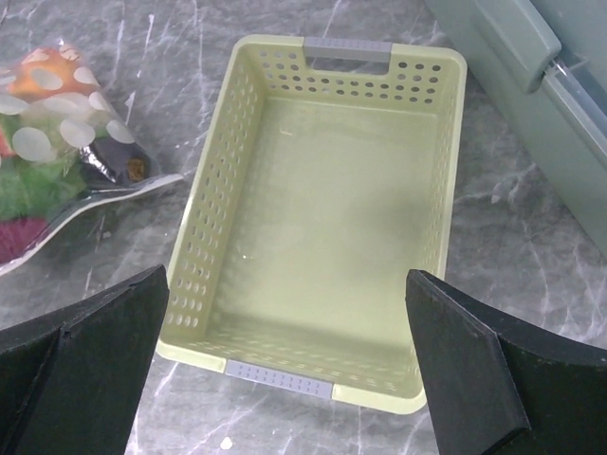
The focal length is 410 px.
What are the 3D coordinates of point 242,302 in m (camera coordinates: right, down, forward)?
(-0.059, 0.073, 0.398)

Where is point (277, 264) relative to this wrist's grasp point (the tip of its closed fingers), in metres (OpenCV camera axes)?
(-0.019, 0.019, 0.255)

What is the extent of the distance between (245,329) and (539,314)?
26.5 cm

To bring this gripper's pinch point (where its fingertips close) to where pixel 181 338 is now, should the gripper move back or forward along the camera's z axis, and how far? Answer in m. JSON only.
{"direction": "forward", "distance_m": 0.198}

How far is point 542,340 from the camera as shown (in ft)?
0.26

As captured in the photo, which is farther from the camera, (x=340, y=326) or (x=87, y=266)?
(x=87, y=266)

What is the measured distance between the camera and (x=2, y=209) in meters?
0.36

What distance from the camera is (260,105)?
447 mm

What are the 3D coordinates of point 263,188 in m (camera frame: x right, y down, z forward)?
(-0.042, -0.041, 0.429)

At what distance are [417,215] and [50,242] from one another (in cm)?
39.1

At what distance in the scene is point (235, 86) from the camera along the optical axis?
1.268 feet

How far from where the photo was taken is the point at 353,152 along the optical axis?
16.78 inches

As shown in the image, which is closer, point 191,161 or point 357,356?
point 357,356

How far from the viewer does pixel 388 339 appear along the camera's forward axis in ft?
1.22

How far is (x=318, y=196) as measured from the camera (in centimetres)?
41.8

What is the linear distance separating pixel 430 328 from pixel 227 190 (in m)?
0.31

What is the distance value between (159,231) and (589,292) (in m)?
0.41

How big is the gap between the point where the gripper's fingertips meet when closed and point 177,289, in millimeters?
214

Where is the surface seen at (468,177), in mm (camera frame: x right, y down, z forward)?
(161, -49, 403)

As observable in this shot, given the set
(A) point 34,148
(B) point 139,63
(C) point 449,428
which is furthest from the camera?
(B) point 139,63

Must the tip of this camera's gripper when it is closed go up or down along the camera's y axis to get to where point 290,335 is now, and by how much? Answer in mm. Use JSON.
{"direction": "down", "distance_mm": 82}

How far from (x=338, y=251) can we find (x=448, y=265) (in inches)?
4.06

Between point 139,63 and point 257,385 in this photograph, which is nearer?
point 257,385

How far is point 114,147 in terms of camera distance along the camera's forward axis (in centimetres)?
38.8

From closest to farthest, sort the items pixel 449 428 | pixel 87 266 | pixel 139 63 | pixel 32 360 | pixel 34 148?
pixel 32 360 < pixel 449 428 < pixel 34 148 < pixel 87 266 < pixel 139 63

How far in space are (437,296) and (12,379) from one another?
0.10 meters

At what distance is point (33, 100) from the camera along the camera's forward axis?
375 millimetres
